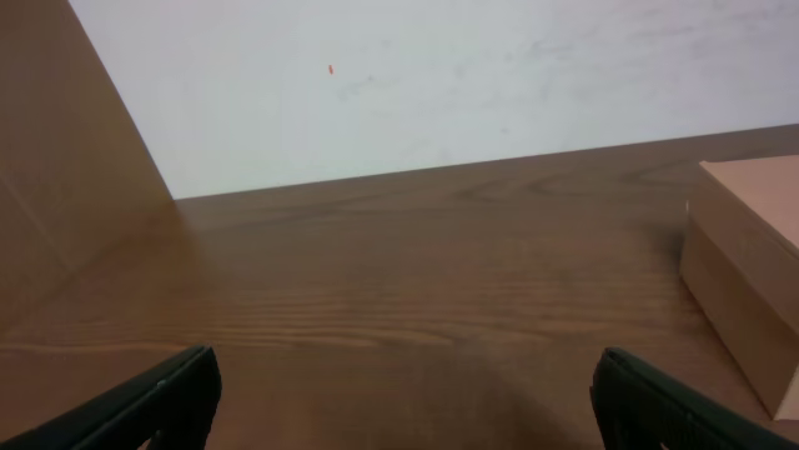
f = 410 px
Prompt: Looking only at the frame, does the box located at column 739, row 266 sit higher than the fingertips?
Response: yes

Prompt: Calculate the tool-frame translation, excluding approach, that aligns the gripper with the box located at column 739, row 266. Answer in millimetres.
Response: 205 to the right, then 57 down

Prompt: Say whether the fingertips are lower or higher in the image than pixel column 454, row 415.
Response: higher

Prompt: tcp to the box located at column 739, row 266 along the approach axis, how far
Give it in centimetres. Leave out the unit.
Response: 13.7

